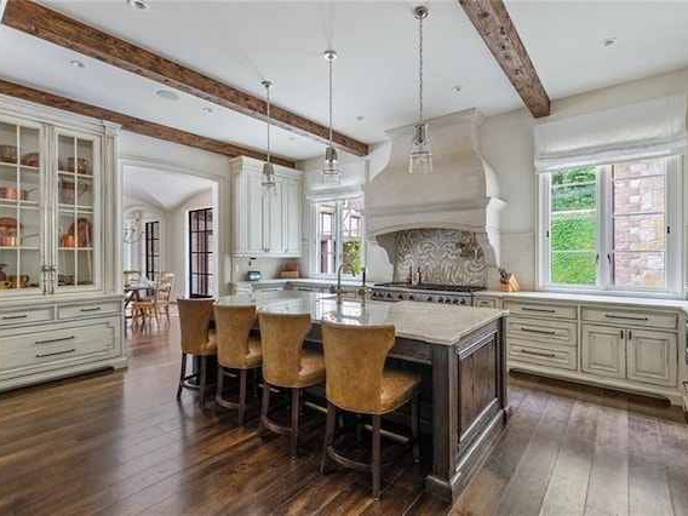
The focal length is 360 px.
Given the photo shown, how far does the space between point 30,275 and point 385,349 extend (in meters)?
4.01

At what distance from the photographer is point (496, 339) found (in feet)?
8.67

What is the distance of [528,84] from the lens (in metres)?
3.31

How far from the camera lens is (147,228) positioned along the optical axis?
1030 cm

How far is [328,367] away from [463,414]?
0.85m

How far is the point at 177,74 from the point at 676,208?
4.87 metres

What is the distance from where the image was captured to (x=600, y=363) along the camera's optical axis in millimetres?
3346

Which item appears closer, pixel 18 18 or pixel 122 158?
pixel 18 18

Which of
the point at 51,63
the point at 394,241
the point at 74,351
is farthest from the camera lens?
the point at 394,241

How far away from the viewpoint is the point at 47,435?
268 cm

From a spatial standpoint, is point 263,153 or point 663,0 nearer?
point 663,0

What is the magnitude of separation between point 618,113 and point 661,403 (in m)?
2.82

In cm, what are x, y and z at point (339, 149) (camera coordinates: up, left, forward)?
(167, 5, 552)

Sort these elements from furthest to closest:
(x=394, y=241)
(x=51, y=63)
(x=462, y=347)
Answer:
(x=394, y=241) → (x=51, y=63) → (x=462, y=347)

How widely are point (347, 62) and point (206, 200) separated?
6513 mm

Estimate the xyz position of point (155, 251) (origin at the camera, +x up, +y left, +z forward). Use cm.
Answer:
(18, 523, 1014)

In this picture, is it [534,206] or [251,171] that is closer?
[534,206]

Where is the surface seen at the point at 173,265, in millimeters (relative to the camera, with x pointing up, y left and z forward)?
(-211, 4501, 9651)

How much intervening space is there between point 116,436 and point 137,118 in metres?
3.74

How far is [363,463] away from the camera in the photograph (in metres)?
2.17

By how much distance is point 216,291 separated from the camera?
225 inches

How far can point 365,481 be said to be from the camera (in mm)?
2079

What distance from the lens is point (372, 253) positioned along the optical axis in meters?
5.64
